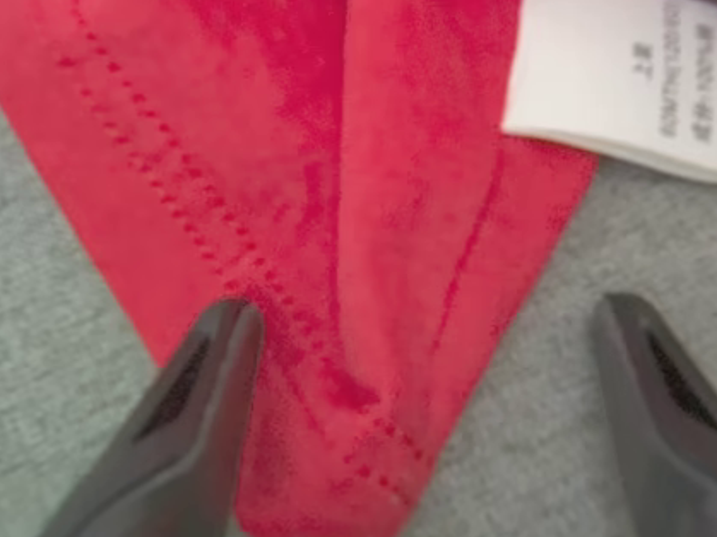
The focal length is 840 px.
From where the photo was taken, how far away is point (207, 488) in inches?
3.19

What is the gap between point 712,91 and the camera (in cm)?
10.1

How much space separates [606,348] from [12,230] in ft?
0.250

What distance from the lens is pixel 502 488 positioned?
9.3 cm

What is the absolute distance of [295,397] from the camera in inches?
3.76

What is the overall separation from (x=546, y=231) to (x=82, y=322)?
0.057 meters

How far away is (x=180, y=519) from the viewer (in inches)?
3.04

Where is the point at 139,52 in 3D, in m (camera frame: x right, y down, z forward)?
(-0.026, -0.025, 0.098)

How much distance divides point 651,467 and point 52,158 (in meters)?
0.075

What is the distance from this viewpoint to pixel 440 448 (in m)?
0.096

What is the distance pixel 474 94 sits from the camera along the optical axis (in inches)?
3.93

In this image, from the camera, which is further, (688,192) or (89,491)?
(688,192)

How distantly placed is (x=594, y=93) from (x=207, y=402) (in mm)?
57

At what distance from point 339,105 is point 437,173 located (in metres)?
0.015

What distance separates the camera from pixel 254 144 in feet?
0.322

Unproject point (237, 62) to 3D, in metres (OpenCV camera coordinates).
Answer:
(-0.014, -0.024, 0.098)

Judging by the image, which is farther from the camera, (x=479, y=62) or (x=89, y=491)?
(x=479, y=62)

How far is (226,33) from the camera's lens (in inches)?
3.85

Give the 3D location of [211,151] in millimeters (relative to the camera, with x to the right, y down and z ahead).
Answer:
(-17, -14, 99)
